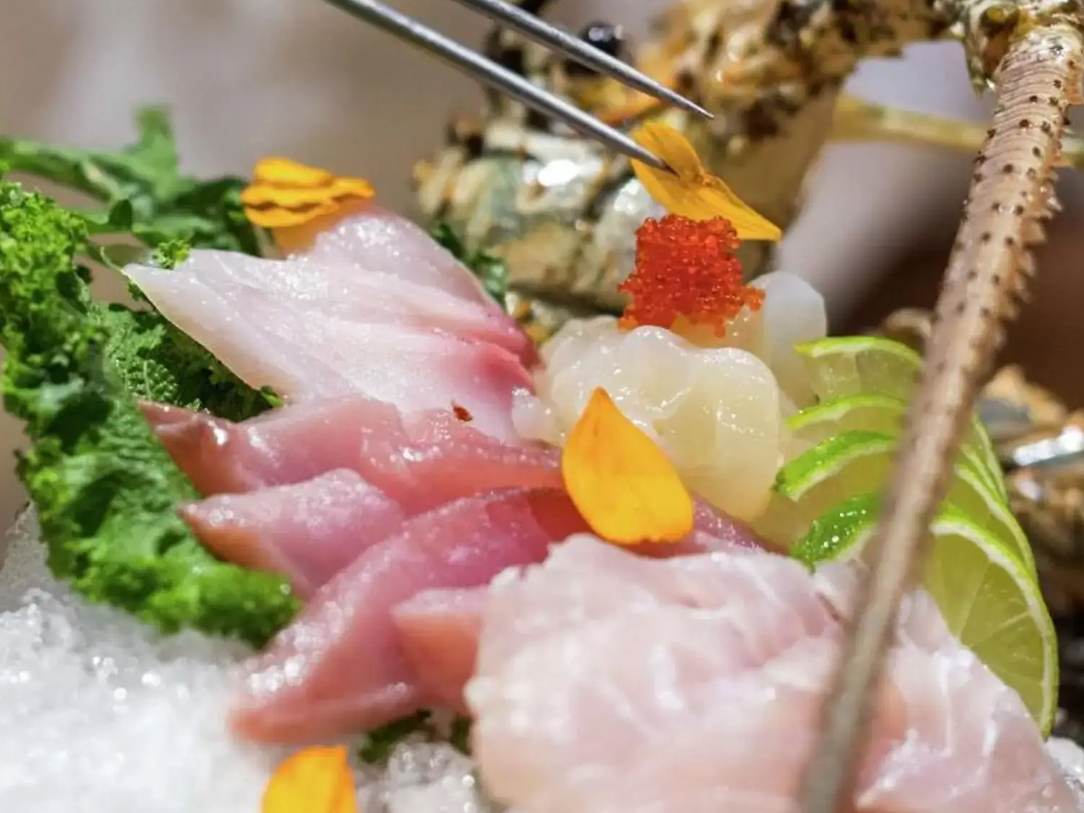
estimated depth of the green garnish leaf at pixel x=63, y=364: 0.368 m
sensor-to-lime slice at pixel x=965, y=594 distance: 0.391 m
